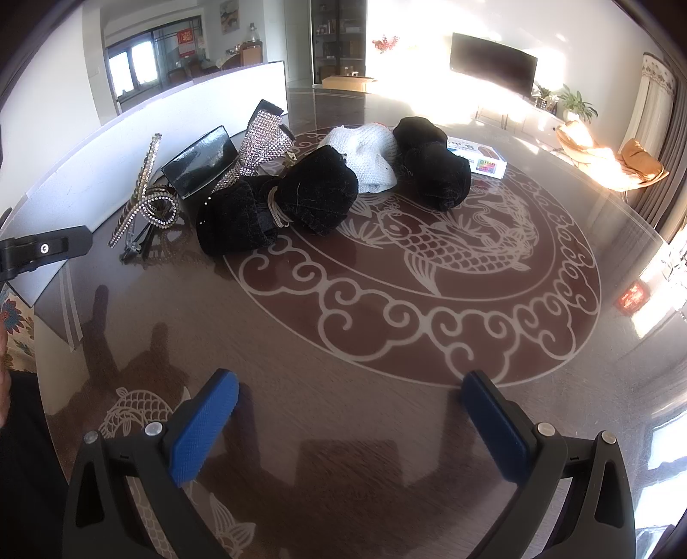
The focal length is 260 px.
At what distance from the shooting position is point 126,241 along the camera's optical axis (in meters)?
0.164

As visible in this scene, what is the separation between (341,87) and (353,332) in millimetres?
3068

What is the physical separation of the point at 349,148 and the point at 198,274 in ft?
0.472

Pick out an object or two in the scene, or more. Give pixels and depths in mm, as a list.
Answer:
- white sock [369, 151]: 188 mm

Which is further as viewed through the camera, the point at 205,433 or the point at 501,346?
the point at 501,346

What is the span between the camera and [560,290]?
0.492 ft

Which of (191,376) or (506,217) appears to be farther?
(506,217)

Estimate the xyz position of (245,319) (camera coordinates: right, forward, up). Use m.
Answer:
(-0.057, 0.140, -0.013)

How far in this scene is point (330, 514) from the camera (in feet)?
0.272

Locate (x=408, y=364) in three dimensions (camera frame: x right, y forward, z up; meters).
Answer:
(0.030, 0.124, -0.034)

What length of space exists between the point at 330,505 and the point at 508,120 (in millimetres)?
2843

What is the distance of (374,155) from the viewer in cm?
18.9

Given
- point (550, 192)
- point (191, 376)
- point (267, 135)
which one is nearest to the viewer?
point (191, 376)

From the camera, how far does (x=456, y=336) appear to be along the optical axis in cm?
13.2

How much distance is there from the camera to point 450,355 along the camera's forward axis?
0.126 metres

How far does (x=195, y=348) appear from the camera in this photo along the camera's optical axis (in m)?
0.128

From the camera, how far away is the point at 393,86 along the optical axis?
217.8 centimetres

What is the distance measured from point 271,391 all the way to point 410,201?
0.174m
